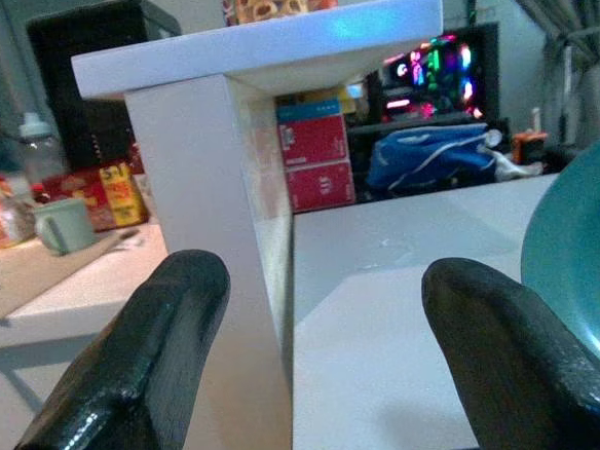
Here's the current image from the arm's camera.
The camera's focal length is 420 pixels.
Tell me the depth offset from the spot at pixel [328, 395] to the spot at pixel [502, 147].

0.689 meters

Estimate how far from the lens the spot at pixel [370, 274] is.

0.550 meters

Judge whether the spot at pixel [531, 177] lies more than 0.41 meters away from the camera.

yep

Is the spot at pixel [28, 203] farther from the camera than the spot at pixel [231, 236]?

yep

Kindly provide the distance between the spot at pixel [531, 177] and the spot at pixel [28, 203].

1.080 meters

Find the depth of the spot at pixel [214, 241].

0.373 meters

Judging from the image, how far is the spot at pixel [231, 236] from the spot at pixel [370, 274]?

0.241 meters

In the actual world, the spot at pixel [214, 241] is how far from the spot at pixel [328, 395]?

0.163 meters

